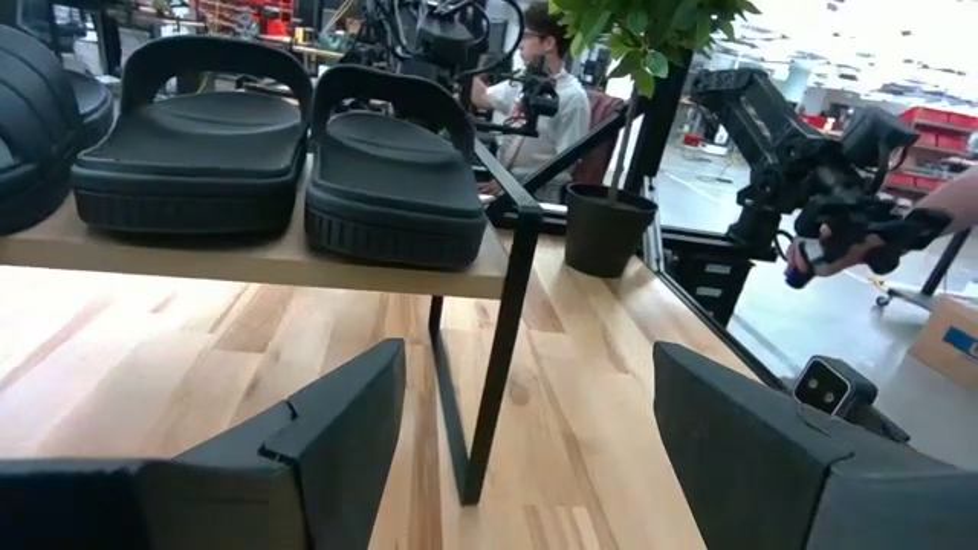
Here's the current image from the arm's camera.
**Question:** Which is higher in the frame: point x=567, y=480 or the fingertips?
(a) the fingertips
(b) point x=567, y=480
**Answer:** (a) the fingertips

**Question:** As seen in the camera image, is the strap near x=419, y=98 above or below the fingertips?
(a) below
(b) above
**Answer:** (b) above

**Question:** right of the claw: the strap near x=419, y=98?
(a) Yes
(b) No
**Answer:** (b) No

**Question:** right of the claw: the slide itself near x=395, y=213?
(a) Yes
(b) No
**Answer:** (b) No

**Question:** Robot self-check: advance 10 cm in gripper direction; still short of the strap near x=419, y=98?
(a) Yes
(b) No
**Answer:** (a) Yes

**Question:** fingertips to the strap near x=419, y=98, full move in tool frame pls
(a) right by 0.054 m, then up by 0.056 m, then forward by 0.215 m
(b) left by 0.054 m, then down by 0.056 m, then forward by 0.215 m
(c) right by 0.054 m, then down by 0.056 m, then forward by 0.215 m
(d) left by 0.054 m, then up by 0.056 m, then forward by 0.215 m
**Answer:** (d) left by 0.054 m, then up by 0.056 m, then forward by 0.215 m

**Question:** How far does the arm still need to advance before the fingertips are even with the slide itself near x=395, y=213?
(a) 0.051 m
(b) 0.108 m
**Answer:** (b) 0.108 m

